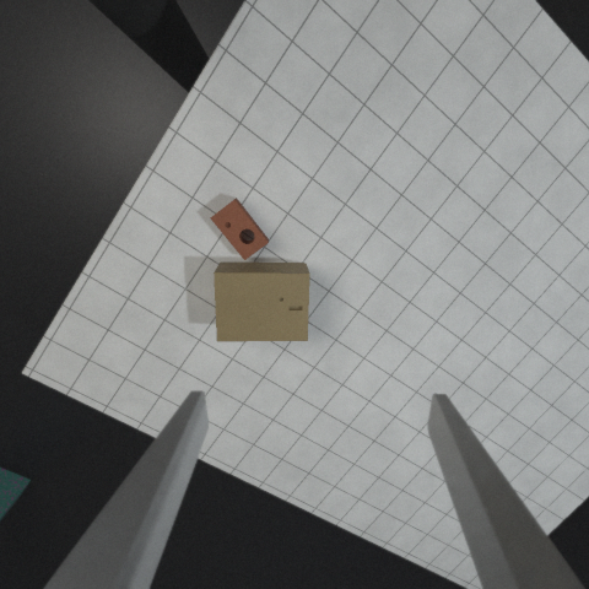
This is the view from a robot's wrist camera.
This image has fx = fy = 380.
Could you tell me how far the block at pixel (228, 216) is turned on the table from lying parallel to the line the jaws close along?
54°
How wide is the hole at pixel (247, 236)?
18 mm
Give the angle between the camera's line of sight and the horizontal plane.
72°
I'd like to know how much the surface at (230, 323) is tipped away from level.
0°
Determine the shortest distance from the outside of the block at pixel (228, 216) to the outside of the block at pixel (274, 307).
7 mm
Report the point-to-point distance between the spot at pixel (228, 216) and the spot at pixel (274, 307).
114 mm
